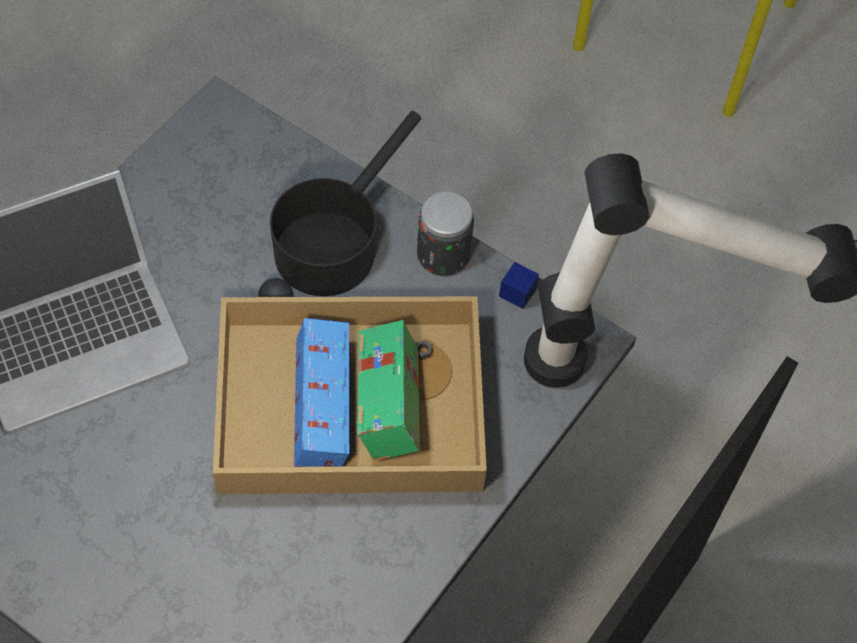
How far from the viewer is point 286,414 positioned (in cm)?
235.3

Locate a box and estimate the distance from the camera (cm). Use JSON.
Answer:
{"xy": [321, 394], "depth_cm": 228.9}

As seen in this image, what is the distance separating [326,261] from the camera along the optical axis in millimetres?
2497

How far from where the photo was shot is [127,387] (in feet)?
7.75

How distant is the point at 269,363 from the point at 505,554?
747 mm

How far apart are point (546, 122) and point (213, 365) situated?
131.1 centimetres

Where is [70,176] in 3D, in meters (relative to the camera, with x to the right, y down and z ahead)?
(-0.778, -0.314, 3.309)

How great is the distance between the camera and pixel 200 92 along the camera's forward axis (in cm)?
267.0

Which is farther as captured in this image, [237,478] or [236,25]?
[236,25]

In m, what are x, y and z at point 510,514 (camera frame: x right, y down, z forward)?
(0.160, 0.372, 2.946)

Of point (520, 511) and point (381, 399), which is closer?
point (381, 399)

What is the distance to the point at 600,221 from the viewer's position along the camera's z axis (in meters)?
2.01

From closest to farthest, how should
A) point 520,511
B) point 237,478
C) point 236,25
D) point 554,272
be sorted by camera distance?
point 237,478 < point 520,511 < point 554,272 < point 236,25

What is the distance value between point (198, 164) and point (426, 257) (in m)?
0.44

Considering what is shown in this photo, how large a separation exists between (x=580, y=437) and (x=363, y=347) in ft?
2.73

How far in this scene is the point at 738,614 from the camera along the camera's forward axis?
112.60 inches

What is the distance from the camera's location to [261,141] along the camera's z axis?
2.62 m

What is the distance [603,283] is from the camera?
322.4 cm

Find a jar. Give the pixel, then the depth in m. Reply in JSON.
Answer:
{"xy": [445, 233], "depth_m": 2.390}
